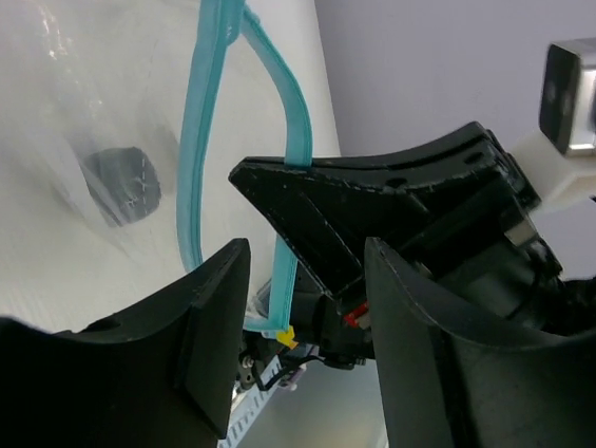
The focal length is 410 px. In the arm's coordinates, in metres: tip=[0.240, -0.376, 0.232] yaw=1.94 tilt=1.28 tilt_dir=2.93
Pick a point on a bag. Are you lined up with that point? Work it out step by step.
Bag: pixel (90, 191)
Going straight down, the gripper lands at: (3, 237)
Error right in the picture ≈ 0.056 m
Error up in the picture ≈ 0.032 m
Picture right, in the arm's axes = (cos(yaw), sin(yaw)) = (cos(1.94), sin(1.94)) = (-0.361, 0.933)
Picture up, in the arm's axes = (-sin(yaw), cos(yaw)) = (-0.933, -0.361)
Move = error right × picture right + error up × picture up = 0.056 × (-0.361, 0.933) + 0.032 × (-0.933, -0.361) = (-0.050, 0.041) m
Goal = tip + move = (0.240, -0.376) + (-0.050, 0.041) = (0.190, -0.335) m
Length of the move = √((-0.050)² + 0.041²) = 0.065 m
Lined up (within 0.02 m)? 0.065 ≥ 0.02, so no
